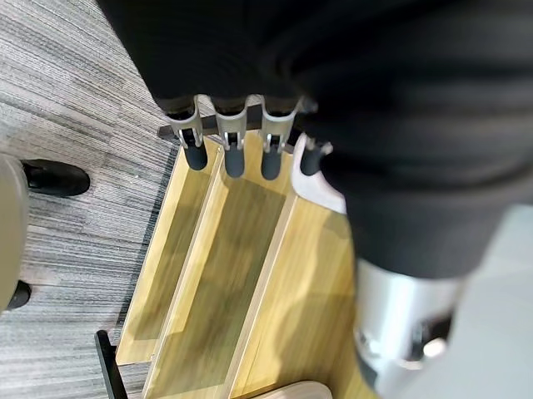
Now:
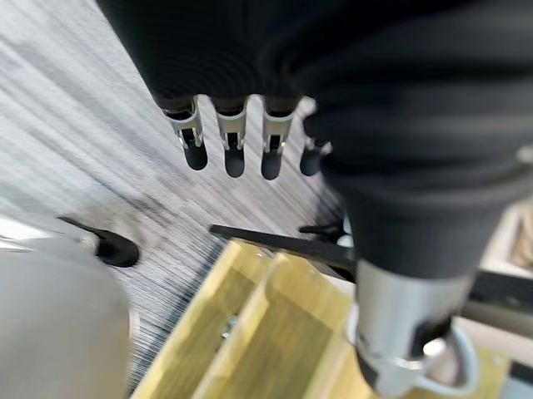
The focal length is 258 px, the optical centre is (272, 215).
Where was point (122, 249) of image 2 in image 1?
[65, 176]
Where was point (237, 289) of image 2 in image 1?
[202, 186]
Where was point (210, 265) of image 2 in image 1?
[170, 173]
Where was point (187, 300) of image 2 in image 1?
[157, 212]
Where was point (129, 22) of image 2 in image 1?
on the gripper
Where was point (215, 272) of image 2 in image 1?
[174, 177]
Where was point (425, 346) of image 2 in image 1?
on the gripper
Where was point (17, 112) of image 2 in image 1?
out of view
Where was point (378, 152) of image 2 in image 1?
on the gripper
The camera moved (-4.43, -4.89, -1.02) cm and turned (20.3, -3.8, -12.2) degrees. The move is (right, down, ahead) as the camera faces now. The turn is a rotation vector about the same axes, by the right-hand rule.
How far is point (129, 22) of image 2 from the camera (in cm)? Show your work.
In image 1: it moves with the camera, so can't triangulate
Depth ≈ 5.8 cm
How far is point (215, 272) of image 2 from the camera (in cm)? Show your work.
In image 1: (174, 177)
Lens distortion: small
Without the rotation = (174, 177) rotated by (-20.3, 3.8, 12.2) degrees = (194, 251)
Parallax in x = 194 − 215 = -21 px
Pixels from centre = 194 − 272 = -78 px
Depth = (focal length × move right − pixels from centre × move ahead) / parallax = (258 × (-4.43) − (-78) × (-1.02)) / (-21) = (-1142.94 − 79.56) / (-21) = -1222.5 / (-21) = 58.2 cm
